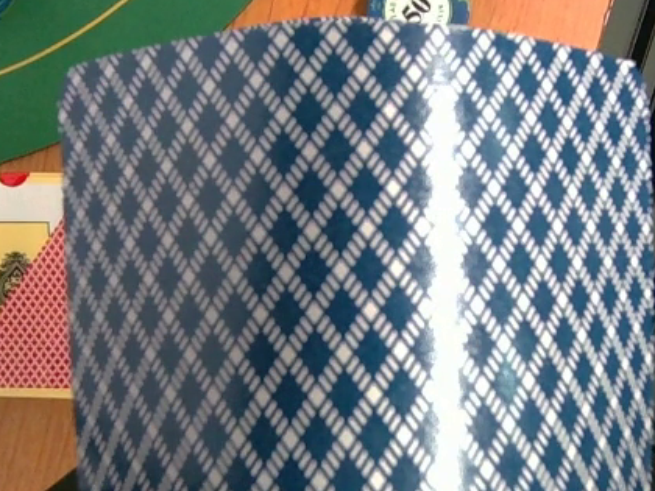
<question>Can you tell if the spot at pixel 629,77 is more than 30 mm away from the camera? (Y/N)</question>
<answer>Y</answer>
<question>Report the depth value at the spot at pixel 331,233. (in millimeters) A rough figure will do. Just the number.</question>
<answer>45</answer>
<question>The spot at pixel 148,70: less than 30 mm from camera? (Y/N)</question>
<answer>N</answer>
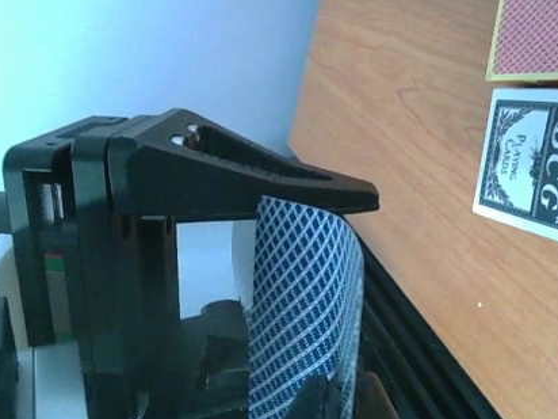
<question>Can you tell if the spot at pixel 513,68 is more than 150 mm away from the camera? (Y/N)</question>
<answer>Y</answer>
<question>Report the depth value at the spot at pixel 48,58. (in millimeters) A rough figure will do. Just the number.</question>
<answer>532</answer>
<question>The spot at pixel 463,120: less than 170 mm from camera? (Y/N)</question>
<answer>N</answer>
